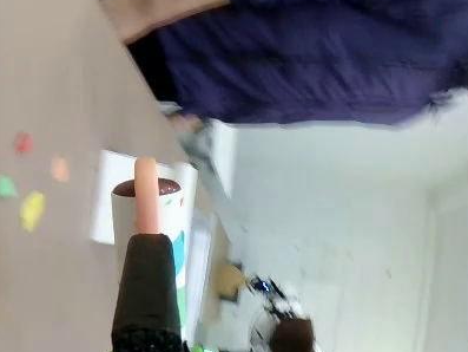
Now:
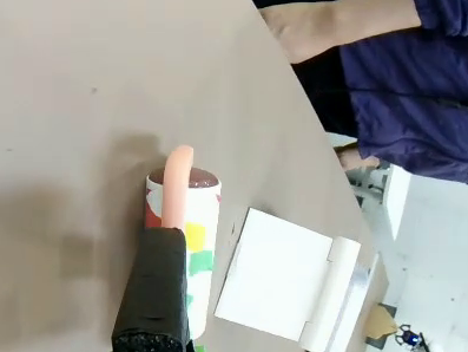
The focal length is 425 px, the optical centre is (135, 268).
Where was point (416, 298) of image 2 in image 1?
[260, 253]
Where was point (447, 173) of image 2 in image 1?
[260, 115]
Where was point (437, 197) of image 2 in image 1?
[266, 158]
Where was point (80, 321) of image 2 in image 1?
[2, 231]
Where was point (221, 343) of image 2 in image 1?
[97, 265]
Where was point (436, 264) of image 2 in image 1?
[274, 218]
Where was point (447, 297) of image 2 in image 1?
[290, 246]
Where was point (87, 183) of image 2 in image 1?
[0, 124]
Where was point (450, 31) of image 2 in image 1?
[253, 1]
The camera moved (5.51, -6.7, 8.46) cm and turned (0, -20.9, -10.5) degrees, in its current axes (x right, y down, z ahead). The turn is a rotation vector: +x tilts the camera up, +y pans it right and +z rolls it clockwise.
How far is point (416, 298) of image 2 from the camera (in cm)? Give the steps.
In image 1: (260, 253)
Lens distortion: too large to triangulate
Depth by eye ≈ 349.0 cm
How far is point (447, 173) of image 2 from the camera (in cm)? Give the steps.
In image 1: (260, 115)
Lens distortion: too large to triangulate
Depth by eye ≈ 55.6 cm
